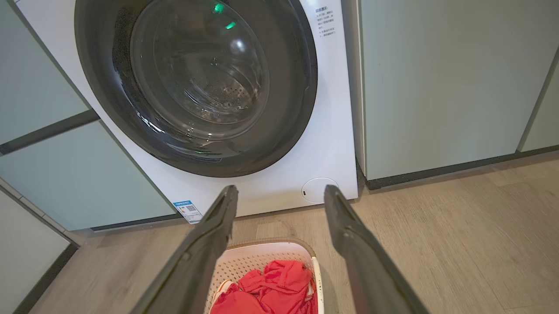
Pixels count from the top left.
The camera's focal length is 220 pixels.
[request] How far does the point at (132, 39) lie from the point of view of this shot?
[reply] approx. 420 mm
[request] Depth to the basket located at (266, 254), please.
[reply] approx. 515 mm
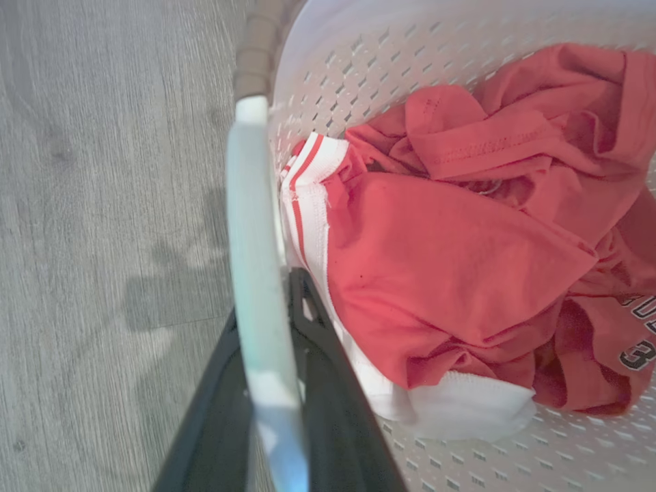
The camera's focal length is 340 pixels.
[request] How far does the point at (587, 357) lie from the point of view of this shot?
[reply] approx. 199 mm
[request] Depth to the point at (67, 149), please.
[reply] approx. 263 mm
